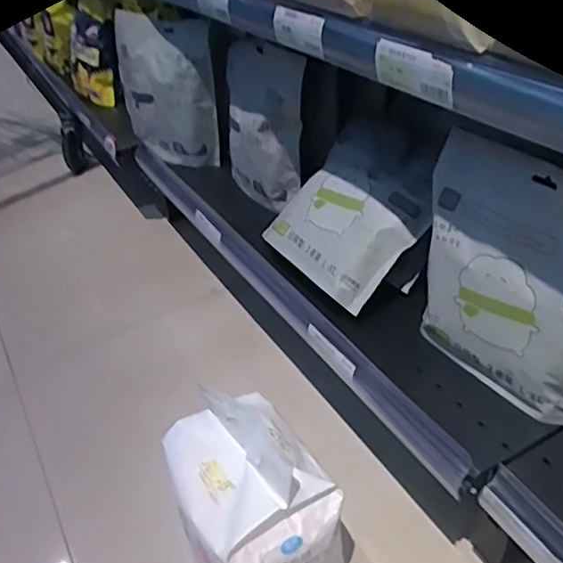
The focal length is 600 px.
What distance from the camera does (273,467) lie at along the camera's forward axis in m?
0.529

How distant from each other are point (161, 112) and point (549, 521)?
33.59 inches

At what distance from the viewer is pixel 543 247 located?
20.58 inches

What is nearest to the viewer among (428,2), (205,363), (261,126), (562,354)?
(428,2)

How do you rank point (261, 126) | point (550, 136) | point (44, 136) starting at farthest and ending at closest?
point (44, 136) → point (261, 126) → point (550, 136)

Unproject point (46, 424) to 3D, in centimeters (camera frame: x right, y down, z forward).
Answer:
(-36.6, 22.3, 93.5)

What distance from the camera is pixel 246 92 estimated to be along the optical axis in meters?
0.904

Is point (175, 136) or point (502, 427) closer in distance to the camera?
point (502, 427)

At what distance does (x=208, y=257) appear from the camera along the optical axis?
1079 millimetres

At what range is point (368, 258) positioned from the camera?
69.4cm

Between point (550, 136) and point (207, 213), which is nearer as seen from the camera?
point (550, 136)

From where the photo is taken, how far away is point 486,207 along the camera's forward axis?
0.569m

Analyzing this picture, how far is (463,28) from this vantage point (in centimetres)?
45.4

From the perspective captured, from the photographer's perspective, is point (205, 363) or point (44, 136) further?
point (44, 136)

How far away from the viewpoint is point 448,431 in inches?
22.76

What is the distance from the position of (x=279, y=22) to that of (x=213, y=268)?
49.5 centimetres

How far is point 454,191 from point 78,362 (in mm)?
601

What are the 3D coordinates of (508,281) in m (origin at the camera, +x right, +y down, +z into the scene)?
(0.206, 0.000, 0.552)

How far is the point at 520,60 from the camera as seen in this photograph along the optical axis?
438mm

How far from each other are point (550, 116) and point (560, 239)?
0.130 m

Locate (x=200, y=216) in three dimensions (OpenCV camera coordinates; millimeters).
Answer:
(-128, -103, 955)

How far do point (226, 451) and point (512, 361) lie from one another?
0.938 ft

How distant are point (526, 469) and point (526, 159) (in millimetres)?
273
